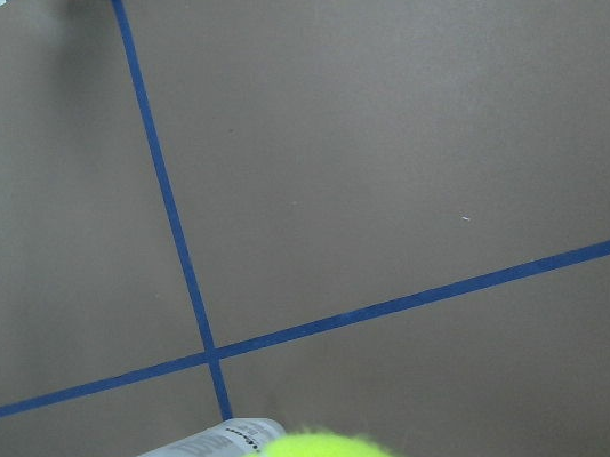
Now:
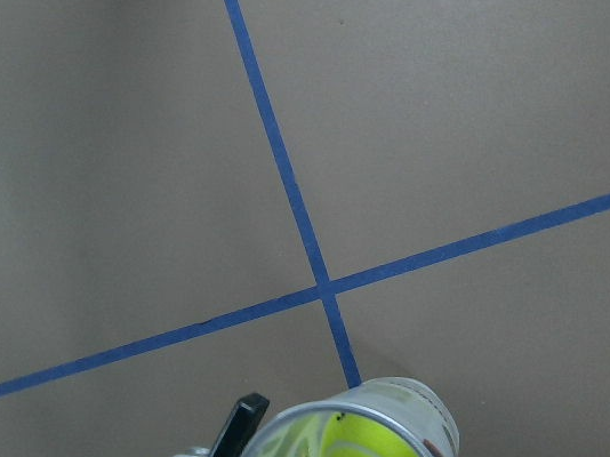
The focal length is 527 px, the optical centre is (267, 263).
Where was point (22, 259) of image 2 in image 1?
[26, 317]
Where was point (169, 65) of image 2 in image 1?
[139, 160]
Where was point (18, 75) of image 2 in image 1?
[22, 165]
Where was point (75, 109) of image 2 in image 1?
[66, 194]
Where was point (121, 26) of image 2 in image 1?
[101, 126]
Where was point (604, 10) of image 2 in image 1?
[487, 122]
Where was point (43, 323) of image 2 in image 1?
[42, 370]
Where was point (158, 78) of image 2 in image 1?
[130, 171]
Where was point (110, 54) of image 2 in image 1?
[93, 149]
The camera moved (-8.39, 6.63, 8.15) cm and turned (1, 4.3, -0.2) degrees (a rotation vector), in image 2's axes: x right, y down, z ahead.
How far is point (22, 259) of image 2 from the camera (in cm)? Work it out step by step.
Same point in image 1: (26, 317)
Lens distortion: small
With the camera's turn undone = (26, 317) rotated by (-1, -4.3, 0.2) degrees = (-24, 328)
Parallax in y = 328 − 259 = 69 px
Pixels from centre = 328 − 263 = 65 px
Depth = (focal length × move down − pixels from centre × move ahead) ÷ parallax = (527 × 6.63 − 65 × 8.15) ÷ 69 = (3494.01 − 529.75) ÷ 69 = 2964.26 ÷ 69 = 43.0 cm
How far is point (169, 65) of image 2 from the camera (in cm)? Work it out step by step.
Same point in image 1: (139, 160)
Lens distortion: small
With the camera's turn undone = (139, 160) rotated by (-1, -4.3, 0.2) degrees = (97, 167)
Parallax in y = 167 − 65 = 102 px
Pixels from centre = 167 − 263 = -96 px
Depth = (focal length × move down − pixels from centre × move ahead) ÷ parallax = (527 × 6.63 − (-96) × 8.15) ÷ 102 = (3494.01 − (-782.4)) ÷ 102 = 4276.41 ÷ 102 = 41.9 cm
